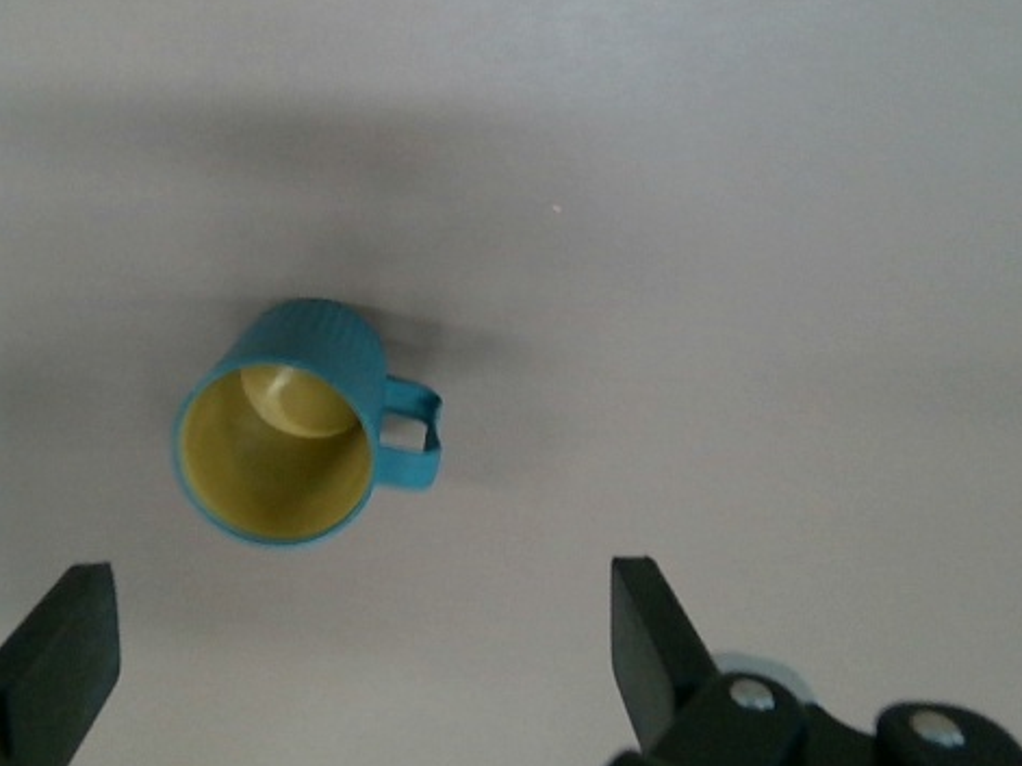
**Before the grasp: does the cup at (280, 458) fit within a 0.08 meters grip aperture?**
No.

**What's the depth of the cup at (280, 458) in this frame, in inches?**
Around 15.9 inches.

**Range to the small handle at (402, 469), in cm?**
About 36.3 centimeters from the camera.

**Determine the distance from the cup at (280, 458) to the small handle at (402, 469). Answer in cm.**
7.2 centimeters

